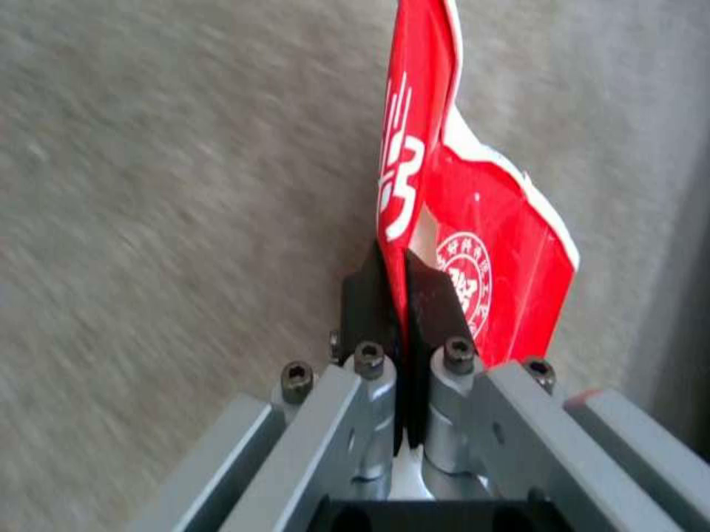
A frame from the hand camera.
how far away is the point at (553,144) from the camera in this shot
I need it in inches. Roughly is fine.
11 inches

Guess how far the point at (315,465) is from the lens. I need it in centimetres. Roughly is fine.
6 centimetres

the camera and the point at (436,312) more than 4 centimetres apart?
yes

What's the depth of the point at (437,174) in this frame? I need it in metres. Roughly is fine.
0.14 metres

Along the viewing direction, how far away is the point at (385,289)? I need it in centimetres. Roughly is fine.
12 centimetres

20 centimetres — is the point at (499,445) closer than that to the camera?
yes

